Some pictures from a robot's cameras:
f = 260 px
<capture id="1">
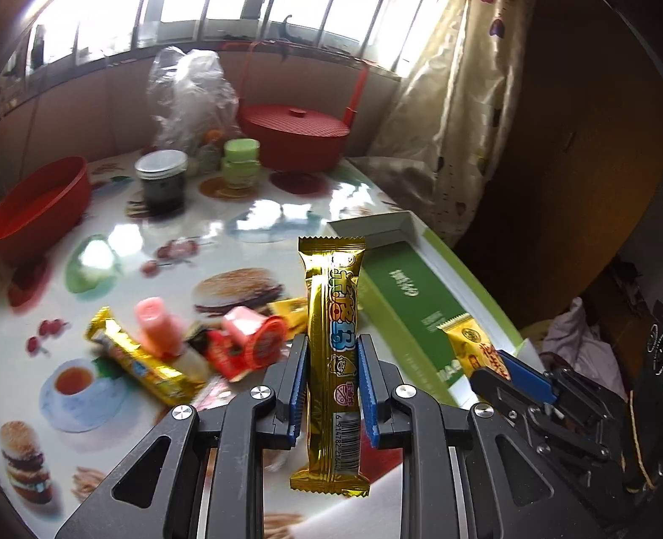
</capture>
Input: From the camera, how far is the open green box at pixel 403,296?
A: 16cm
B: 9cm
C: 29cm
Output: C: 29cm
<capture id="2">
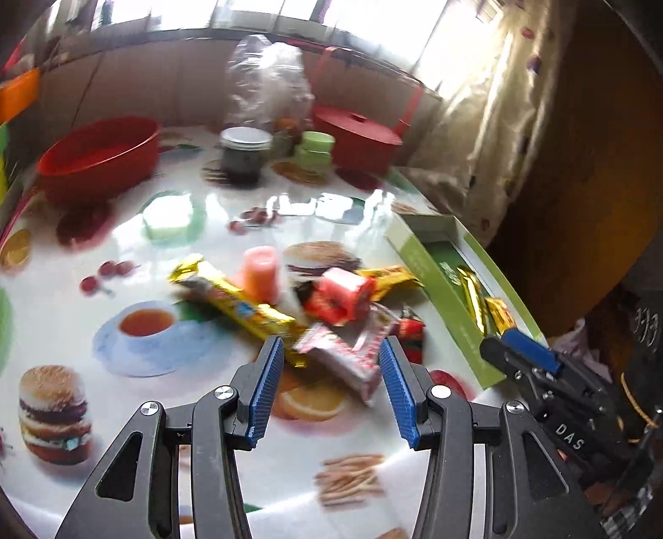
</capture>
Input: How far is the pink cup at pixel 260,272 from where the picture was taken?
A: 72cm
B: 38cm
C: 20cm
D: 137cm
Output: C: 20cm
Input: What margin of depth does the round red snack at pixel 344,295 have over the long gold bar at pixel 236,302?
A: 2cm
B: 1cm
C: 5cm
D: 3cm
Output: D: 3cm
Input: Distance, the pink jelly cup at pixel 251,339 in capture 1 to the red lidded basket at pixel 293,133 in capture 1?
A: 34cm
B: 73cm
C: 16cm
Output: A: 34cm
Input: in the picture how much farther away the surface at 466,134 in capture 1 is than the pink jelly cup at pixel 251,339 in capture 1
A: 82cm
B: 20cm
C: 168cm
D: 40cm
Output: D: 40cm
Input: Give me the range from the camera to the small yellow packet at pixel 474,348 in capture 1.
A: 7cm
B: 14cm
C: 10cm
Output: B: 14cm
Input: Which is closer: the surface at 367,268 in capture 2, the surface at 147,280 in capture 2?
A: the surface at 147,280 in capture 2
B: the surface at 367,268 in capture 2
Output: A: the surface at 147,280 in capture 2
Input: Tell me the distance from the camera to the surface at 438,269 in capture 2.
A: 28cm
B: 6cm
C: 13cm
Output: A: 28cm
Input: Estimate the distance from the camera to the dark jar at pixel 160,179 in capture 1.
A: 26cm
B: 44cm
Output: A: 26cm
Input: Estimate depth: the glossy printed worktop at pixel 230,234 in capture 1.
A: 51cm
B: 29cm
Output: B: 29cm
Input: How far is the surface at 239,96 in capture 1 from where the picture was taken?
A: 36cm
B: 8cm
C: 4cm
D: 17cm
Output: A: 36cm
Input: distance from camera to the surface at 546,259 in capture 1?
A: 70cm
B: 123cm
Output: A: 70cm
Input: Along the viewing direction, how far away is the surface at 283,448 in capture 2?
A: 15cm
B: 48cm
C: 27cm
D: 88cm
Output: A: 15cm
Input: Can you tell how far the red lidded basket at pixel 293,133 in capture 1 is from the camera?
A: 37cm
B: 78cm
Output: A: 37cm
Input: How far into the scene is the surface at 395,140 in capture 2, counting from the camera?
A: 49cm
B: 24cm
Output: A: 49cm
